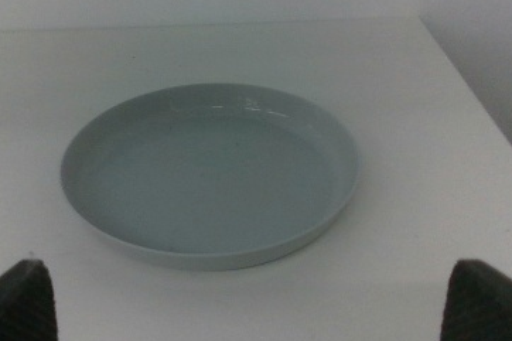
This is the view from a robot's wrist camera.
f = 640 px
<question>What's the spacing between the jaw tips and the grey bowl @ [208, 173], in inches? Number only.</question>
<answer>11.3</answer>
